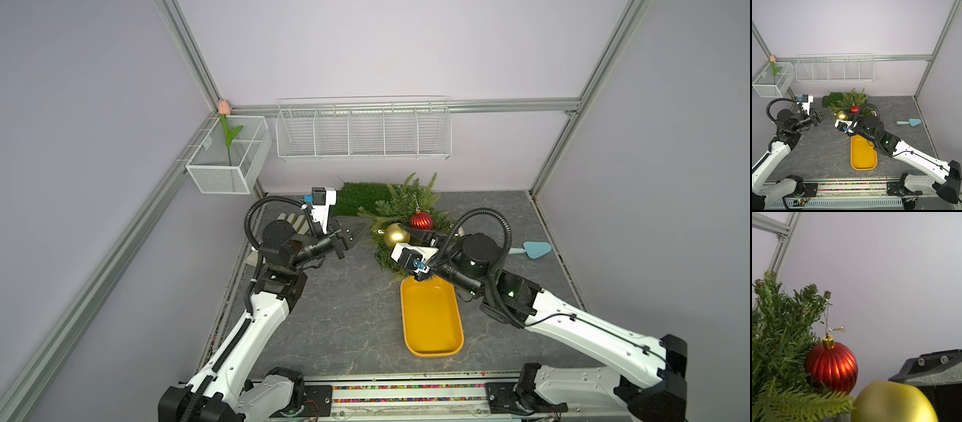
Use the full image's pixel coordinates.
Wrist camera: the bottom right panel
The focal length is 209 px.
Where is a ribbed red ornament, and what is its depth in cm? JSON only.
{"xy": [831, 366], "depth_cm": 19.6}
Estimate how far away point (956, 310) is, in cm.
69.4
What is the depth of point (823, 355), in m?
0.201
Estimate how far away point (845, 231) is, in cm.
78.3
